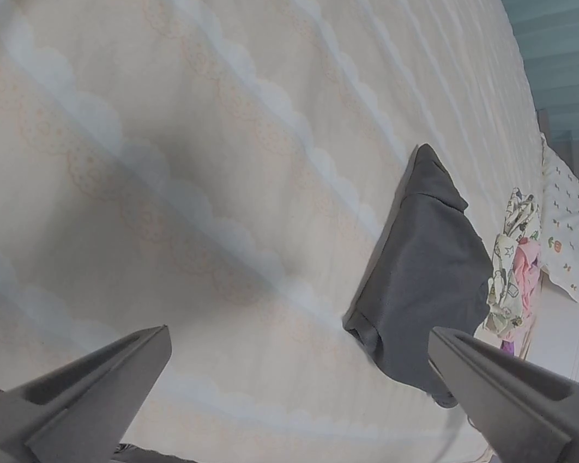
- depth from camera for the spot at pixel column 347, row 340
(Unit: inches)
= 8.3
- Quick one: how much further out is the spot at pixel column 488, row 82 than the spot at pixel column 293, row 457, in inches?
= 9.5
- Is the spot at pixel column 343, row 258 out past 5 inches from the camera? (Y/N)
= Y
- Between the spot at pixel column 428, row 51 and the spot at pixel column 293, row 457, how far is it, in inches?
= 16.7
